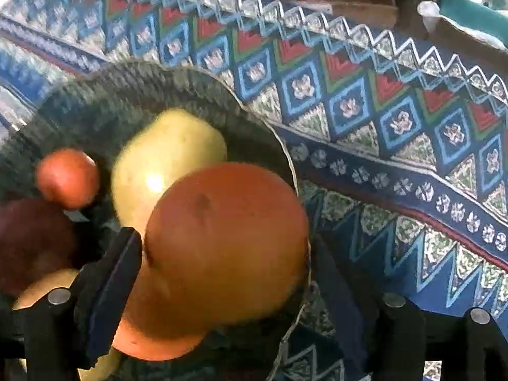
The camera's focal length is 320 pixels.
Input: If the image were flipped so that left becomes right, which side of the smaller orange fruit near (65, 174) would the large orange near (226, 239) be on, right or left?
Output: left
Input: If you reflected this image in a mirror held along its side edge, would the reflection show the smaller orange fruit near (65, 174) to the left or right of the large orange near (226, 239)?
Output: right
